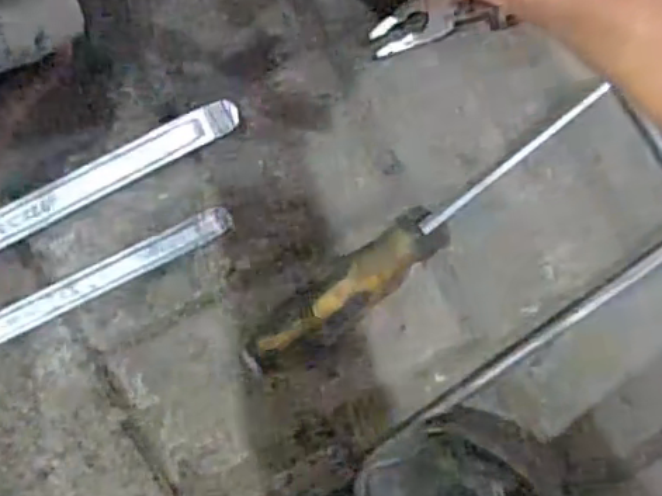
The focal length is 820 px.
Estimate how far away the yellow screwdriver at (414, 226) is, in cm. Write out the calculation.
Opposite edges: (245, 359), (611, 88)
Real span parallel to the image plane ≈ 26.8 cm
Span in pixels = √((611 − 245)² + (359 − 88)²) = 455 px
Depth = focal length × real span ÷ span in pixels = 820 × 26.8 ÷ 455 = 48.3 cm
